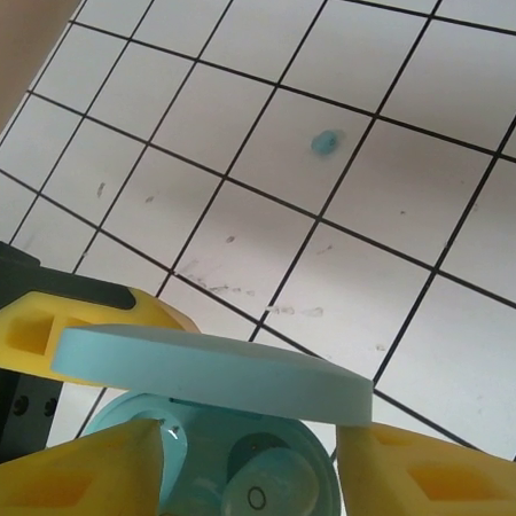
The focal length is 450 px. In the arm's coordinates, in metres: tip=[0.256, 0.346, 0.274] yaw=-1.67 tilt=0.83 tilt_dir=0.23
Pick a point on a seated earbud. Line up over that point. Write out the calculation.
Seated earbud: pixel (259, 498)
Going straight down, the gripper lands at: (253, 440)
Offset right in the image ≈ 0.001 m
Offset up in the image ≈ -0.011 m
Image right, in the arm's axes = (cos(yaw), sin(yaw)) = (cos(-1.67), sin(-1.67)) = (-0.099, -0.995)
Image up, in the arm's axes = (-sin(yaw), cos(yaw)) = (0.995, -0.099)
Move = offset right × image right + offset up × image up = 0.001 × (-0.099, -0.995) + (-0.011) × (0.995, -0.099) = (-0.011, 0.000) m
Target = tip + move = (0.256, 0.346) + (-0.011, 0.000) = (0.245, 0.346) m
Distance to move = √((-0.011)² + 0.000²) = 0.011 m
Lined up to begin with (within 0.02 m)? 0.011 < 0.02, so yes
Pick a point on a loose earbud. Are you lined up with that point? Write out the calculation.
Loose earbud: pixel (326, 142)
Going straight down, the gripper lands at: (253, 440)
Offset right in the image ≈ -0.013 m (measured in the arm's xy plane; from this camera angle, the point appears right of the landing spot)
Offset up in the image ≈ 0.224 m
Image right, in the arm's axes = (cos(yaw), sin(yaw)) = (cos(-1.67), sin(-1.67)) = (-0.099, -0.995)
Image up, in the arm's axes = (-sin(yaw), cos(yaw)) = (0.995, -0.099)
Move = offset right × image right + offset up × image up = -0.013 × (-0.099, -0.995) + 0.224 × (0.995, -0.099) = (0.224, -0.009) m
Target = tip + move = (0.256, 0.346) + (0.224, -0.009) = (0.480, 0.337) m
Distance to move = √(0.224² + (-0.009)²) = 0.224 m
Lined up (within 0.02 m)? 0.224 ≥ 0.02, so no
